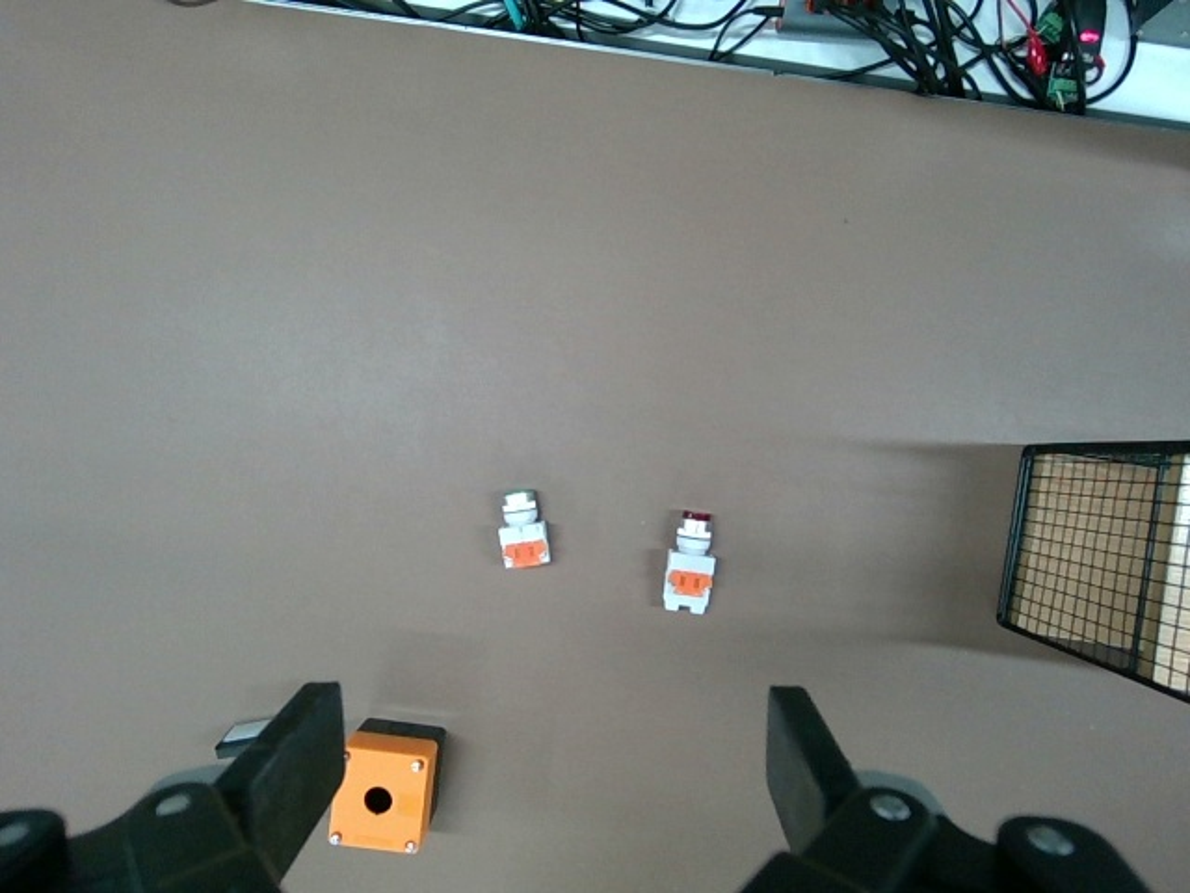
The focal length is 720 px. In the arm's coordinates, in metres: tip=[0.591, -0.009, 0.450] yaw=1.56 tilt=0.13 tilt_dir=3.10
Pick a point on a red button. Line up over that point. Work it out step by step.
Red button: at (690, 562)
Spot straight below the gripper: (588, 549)
Error right in the picture ≈ 0.083 m
Error up in the picture ≈ -0.010 m
Picture right, in the arm's axes = (cos(yaw), sin(yaw)) = (cos(1.56), sin(1.56)) = (0.011, 1.000)
Picture up, in the arm's axes = (-sin(yaw), cos(yaw)) = (-1.000, 0.011)
Move = error right · picture right + error up · picture up = 0.083 · (0.011, 1.000) + (-0.010) · (-1.000, 0.011) = (0.011, 0.083) m
New position = tip + move = (0.591, -0.009) + (0.011, 0.083) = (0.602, 0.074) m
Length of the move = √(0.011² + 0.083²) = 0.084 m
Lined up before the move (within 0.02 m)? 0.084 ≥ 0.02, so no
